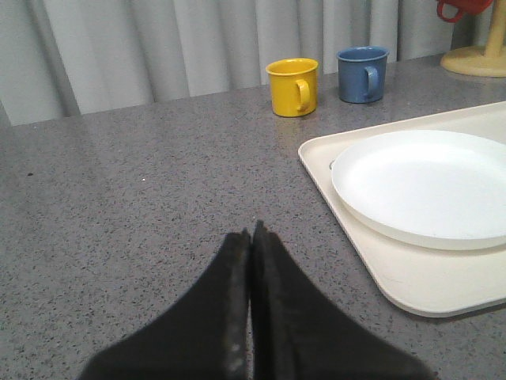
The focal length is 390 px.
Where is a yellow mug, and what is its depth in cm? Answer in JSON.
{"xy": [292, 75], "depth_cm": 54.4}
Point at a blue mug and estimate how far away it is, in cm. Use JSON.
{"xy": [362, 63], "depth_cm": 55.9}
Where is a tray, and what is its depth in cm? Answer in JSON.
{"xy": [431, 283], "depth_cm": 28.1}
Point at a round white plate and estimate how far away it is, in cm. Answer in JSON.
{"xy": [424, 188], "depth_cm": 38.1}
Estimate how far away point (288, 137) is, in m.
0.525
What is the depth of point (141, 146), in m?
0.555
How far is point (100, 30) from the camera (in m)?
0.648
